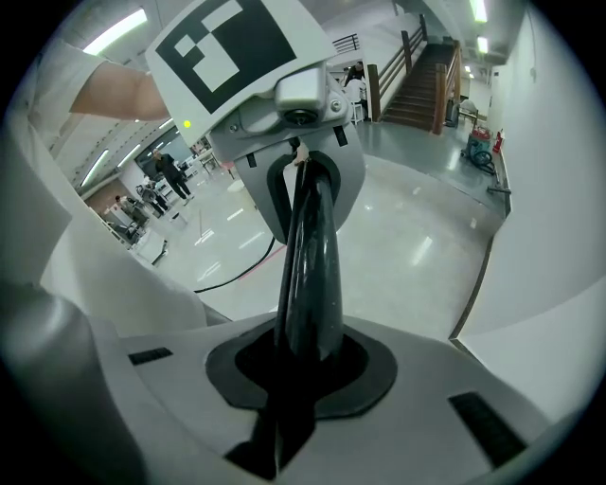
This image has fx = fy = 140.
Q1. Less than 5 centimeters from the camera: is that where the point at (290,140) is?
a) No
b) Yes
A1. a

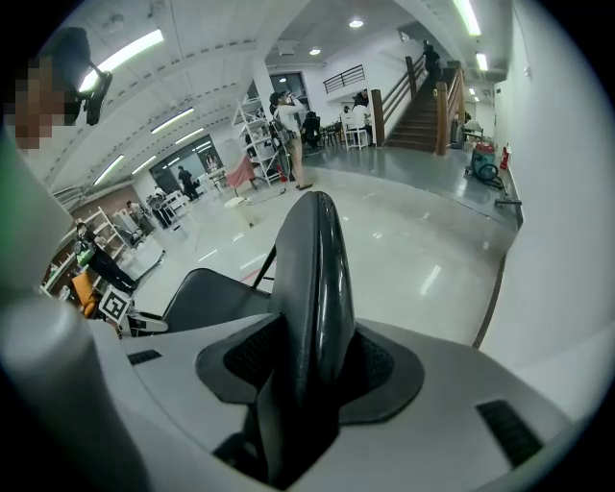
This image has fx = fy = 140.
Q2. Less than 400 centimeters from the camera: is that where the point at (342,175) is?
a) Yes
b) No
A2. a

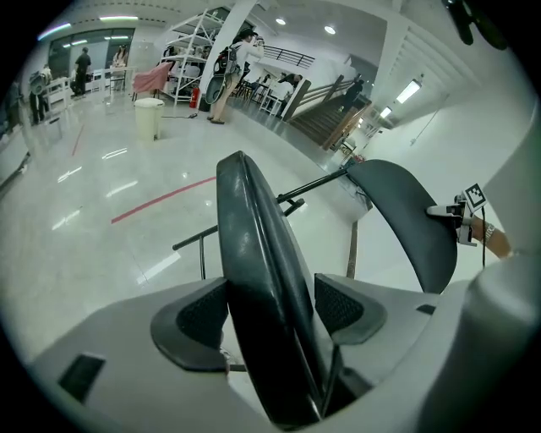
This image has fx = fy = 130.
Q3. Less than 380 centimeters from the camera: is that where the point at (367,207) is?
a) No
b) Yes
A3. b

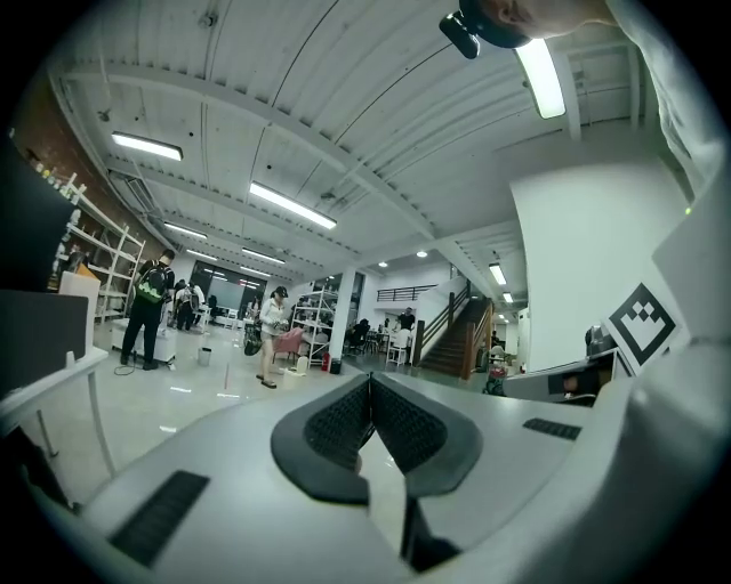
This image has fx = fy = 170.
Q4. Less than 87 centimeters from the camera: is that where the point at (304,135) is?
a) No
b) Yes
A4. a

